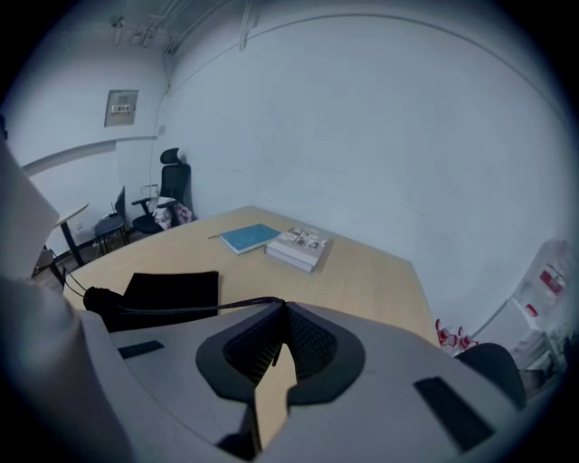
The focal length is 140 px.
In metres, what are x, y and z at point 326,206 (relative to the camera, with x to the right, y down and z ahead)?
(0.214, -0.152, 0.708)

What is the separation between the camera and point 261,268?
335 mm

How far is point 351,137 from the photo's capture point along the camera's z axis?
0.505 m

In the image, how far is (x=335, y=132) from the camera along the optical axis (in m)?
0.526

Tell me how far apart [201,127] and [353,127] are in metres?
1.164

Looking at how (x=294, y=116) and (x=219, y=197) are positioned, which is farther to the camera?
(x=219, y=197)

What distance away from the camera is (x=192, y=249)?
365 mm

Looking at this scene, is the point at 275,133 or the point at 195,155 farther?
the point at 195,155

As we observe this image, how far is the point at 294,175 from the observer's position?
0.716 metres

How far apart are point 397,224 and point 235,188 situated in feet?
3.471

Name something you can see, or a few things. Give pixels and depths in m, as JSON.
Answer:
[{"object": "bag", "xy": [167, 295], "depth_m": 0.226}]

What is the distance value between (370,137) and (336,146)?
0.522ft

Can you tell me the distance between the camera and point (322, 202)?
2.319 feet

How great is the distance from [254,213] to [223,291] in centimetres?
43.0

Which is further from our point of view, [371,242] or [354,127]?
[371,242]

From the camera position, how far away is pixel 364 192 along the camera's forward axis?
58.2 centimetres

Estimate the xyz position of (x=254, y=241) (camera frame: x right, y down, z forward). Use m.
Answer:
(-0.100, 0.022, 0.422)

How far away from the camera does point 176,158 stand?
3.754 feet
